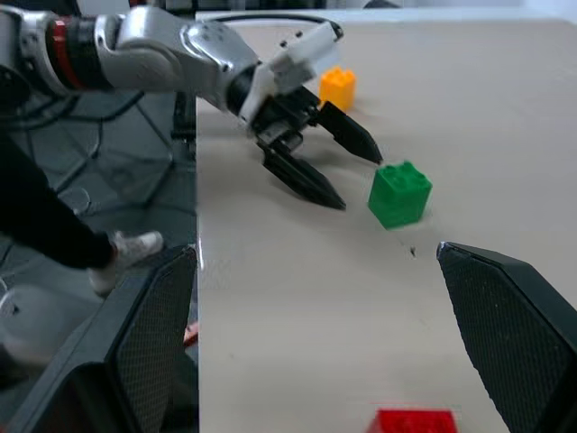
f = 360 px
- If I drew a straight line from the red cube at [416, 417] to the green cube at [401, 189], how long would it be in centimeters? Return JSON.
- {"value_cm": 15}
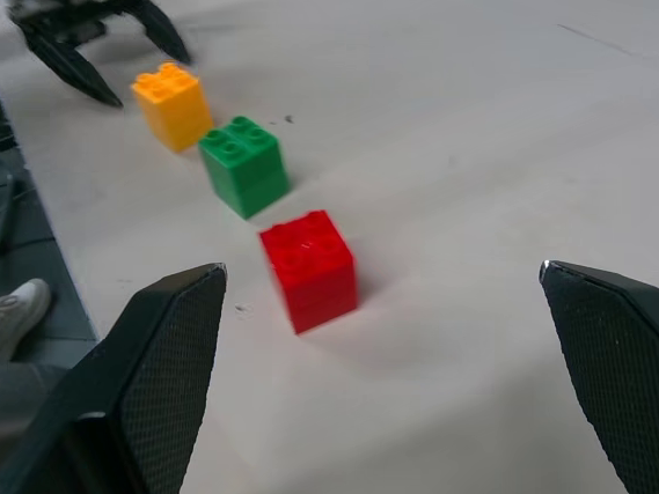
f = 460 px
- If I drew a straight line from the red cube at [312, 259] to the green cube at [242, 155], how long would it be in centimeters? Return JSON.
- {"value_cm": 8}
